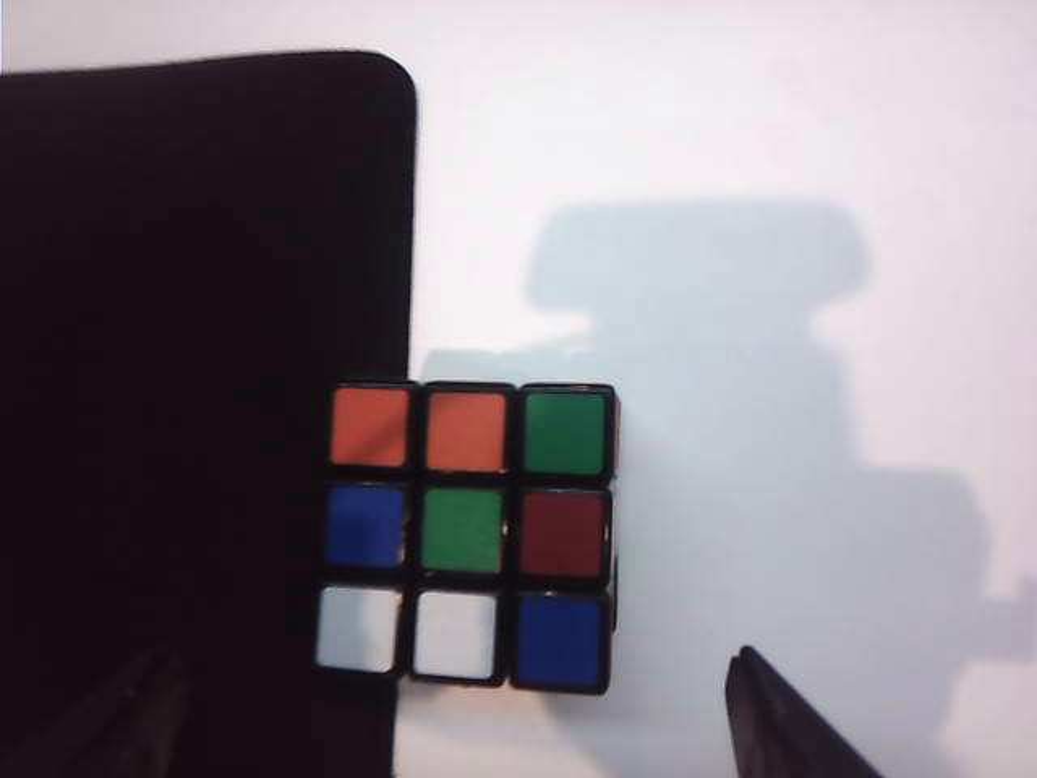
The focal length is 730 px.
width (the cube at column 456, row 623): 1.6 cm.
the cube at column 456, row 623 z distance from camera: 14.1 cm.
